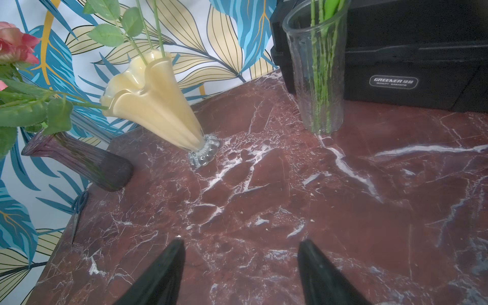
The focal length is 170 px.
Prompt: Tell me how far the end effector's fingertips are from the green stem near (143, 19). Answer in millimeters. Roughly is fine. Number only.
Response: 388

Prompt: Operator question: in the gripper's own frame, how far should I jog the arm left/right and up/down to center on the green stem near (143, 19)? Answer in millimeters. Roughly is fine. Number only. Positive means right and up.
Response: (-178, 147)

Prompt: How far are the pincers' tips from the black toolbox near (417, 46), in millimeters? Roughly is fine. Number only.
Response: 320

